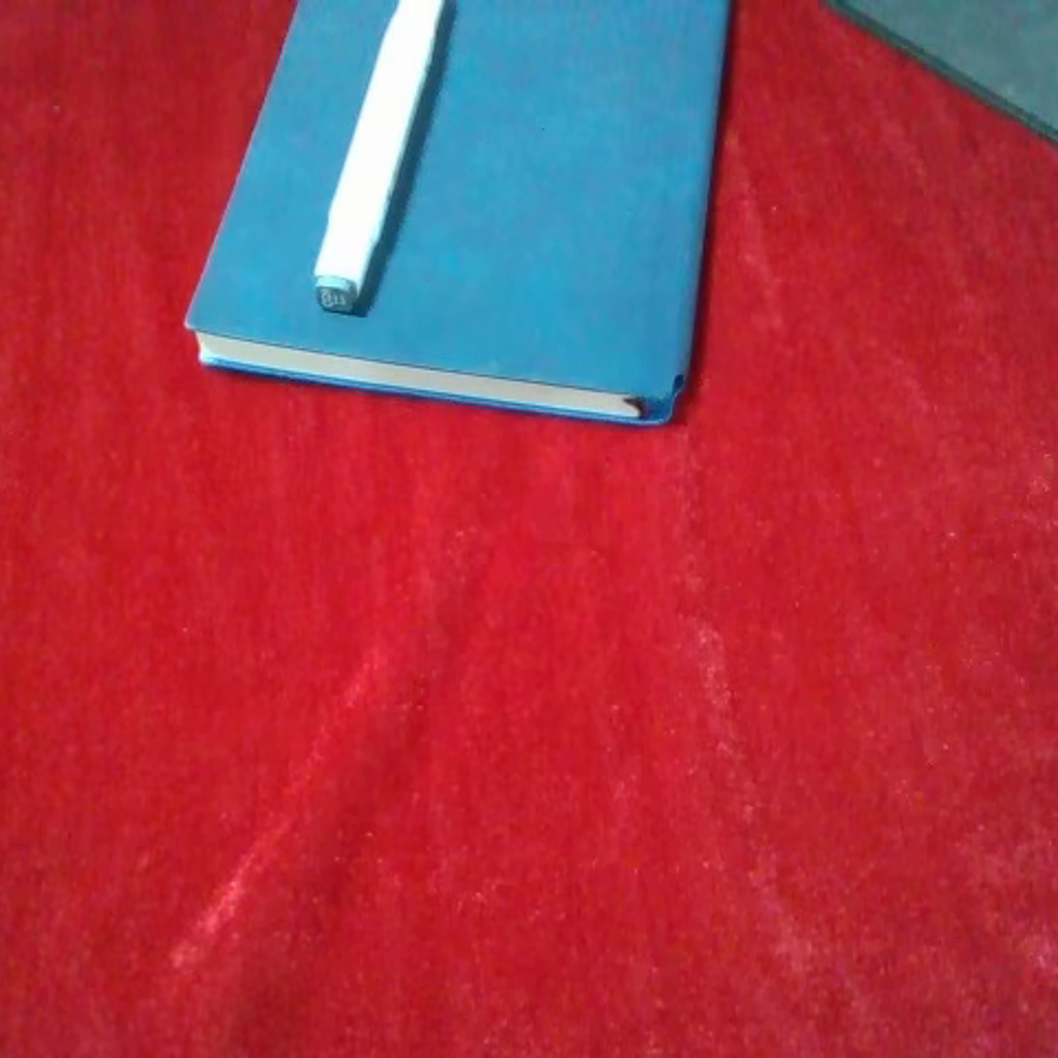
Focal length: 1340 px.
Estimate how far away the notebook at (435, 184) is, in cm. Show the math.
Physical size ≈ 15.7 cm
Opposite edges: (242, 163), (705, 214)
Size in the image = √((705 − 242)² + (214 − 163)²) = 466 px
Depth = focal length × physical size / size in the image = 1340 × 15.7 / 466 = 45.1 cm
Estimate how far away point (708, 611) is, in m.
0.39
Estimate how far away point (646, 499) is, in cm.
40.7
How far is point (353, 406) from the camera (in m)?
0.43
